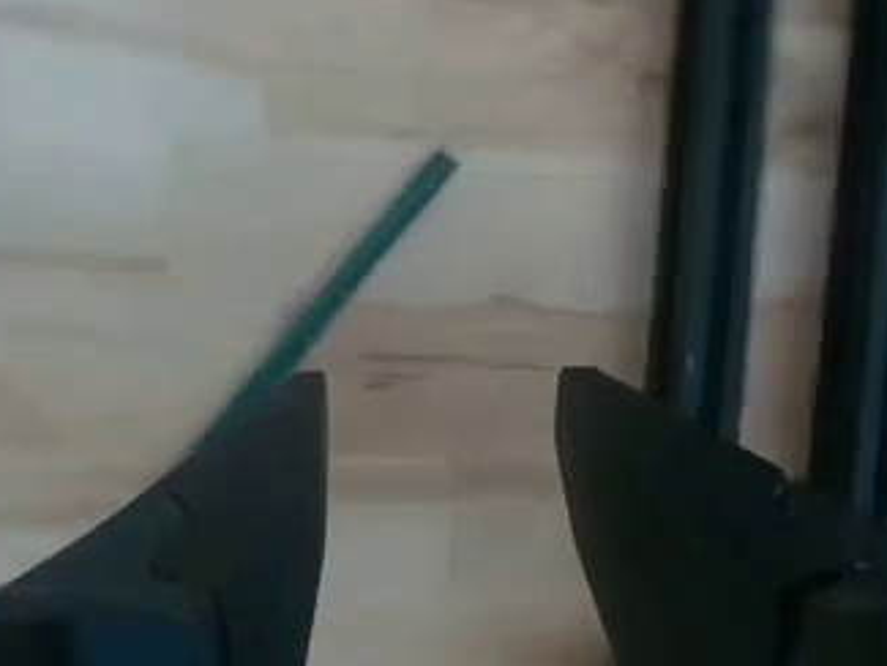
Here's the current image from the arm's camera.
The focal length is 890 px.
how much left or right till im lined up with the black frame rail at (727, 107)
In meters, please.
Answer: right by 0.092 m
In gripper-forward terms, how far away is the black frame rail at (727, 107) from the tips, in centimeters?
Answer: 15.0 cm
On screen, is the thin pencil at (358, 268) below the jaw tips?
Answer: no
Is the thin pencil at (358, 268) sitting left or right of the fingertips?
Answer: left
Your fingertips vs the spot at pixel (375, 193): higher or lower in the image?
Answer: lower
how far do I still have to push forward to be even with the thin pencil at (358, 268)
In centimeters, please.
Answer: 13.5 cm
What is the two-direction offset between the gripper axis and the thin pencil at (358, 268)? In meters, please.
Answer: left by 0.011 m and down by 0.037 m
